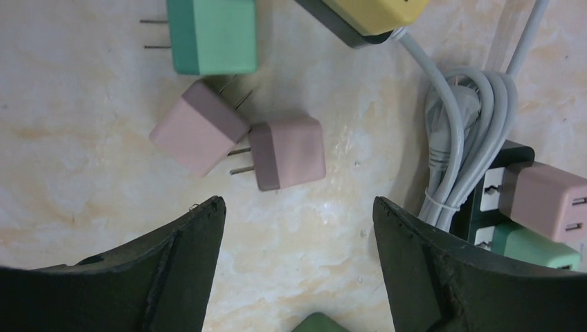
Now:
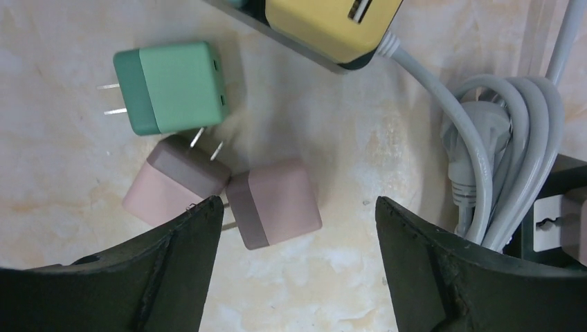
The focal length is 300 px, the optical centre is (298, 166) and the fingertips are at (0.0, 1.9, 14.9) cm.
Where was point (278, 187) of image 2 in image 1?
[296, 138]
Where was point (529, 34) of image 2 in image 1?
[496, 40]
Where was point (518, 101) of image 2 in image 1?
[488, 89]
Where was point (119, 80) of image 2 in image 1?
[168, 15]
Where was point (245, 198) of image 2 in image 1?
[266, 146]
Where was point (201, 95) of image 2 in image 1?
[241, 44]
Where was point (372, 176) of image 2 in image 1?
[365, 140]
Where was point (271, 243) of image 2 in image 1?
[282, 187]
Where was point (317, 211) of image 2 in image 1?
[324, 164]
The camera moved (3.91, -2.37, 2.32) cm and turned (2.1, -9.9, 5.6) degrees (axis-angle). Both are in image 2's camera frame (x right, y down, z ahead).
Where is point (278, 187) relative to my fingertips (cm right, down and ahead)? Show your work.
Same point in image 1: (296, 138)
Lens distortion: small
Without the rotation = (296, 138) rotated by (-2.1, 9.9, -5.6) degrees = (346, 147)
Disparity in x = 346 - 278 = 68 px
Pixels from centre = 346 - 298 = 48 px
Depth = (focal length · move right - pixels from centre · move ahead) / disparity = (300 · 3.91 - 48 · 2.32) / 68 = (1173 - 111.36) / 68 = 1061.64 / 68 = 15.6 cm
Right of the camera = (x - centre x) · depth / focal length = (278 - 298) · 15.6 / 300 = -1.0 cm
Down from the camera = (y - centre y) · depth / focal length = (187 - 166) · 15.6 / 300 = 1.1 cm
From the fingertips = (right, down, depth) - fingertips = (-1.0, 1.1, 15.6) - (0.0, 1.9, 14.9) = (-1.0, -0.8, 0.7) cm
Between the fingers? maybe
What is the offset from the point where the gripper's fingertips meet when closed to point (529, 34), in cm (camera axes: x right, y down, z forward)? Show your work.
Same point in image 1: (496, 40)
Lens distortion: small
Without the rotation = (496, 40) rotated by (-2.1, 9.9, -5.6) degrees = (561, 13)
Disparity in x = 561 - 529 = 32 px
Pixels from centre = 561 - 298 = 263 px
Depth = (focal length · move right - pixels from centre · move ahead) / disparity = (300 · 3.91 - 263 · 2.32) / 32 = (1173 - 610.16) / 32 = 562.84 / 32 = 17.6 cm
Right of the camera ≈ 13.8 cm
Down from the camera ≈ -7.8 cm
From the fingertips = (right, down, depth) - fingertips = (13.8, -7.8, 17.6) - (0.0, 1.9, 14.9) = (13.8, -9.7, 2.7) cm
Between the fingers? no
